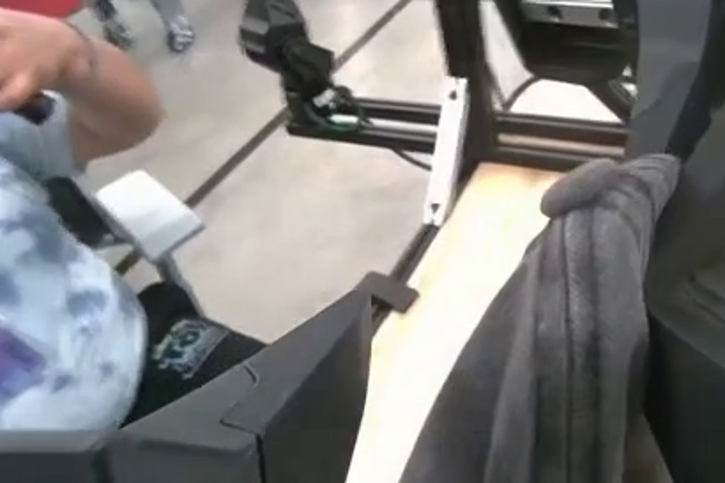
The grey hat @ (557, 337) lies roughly 2 cm from the fingertips.
